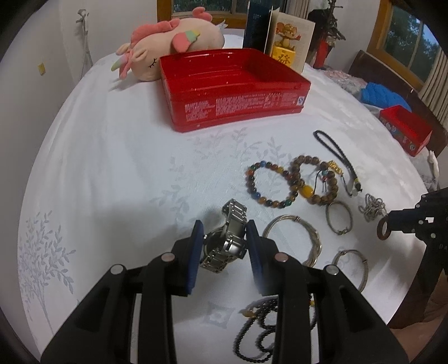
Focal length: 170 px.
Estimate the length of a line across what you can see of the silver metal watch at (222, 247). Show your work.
Actual span ~ 5.3 cm
Opposite edges: (208, 270), (246, 211)
Span in pixels = sqrt((246 - 208)**2 + (270 - 211)**2) = 70 px
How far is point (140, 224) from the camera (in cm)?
16.8
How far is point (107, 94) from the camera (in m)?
0.329
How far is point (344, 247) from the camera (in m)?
0.160
